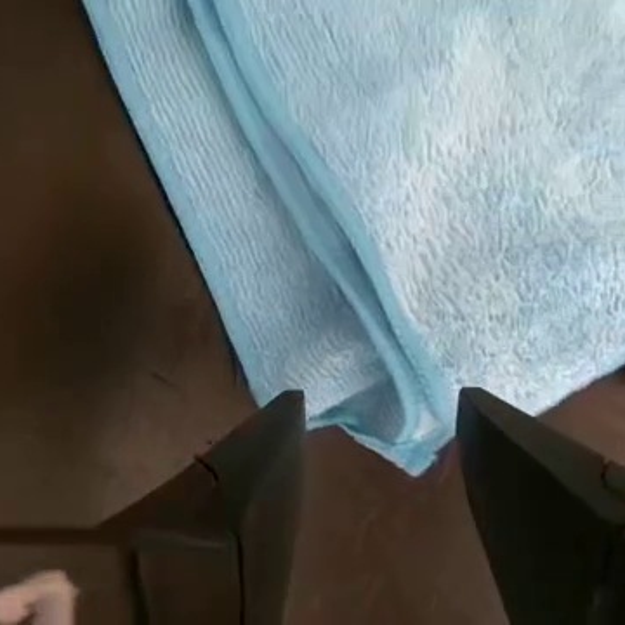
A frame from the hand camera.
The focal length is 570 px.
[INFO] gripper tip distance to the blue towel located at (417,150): 8.2 centimetres
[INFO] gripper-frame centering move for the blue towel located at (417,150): right 1.5 centimetres / up 4.4 centimetres
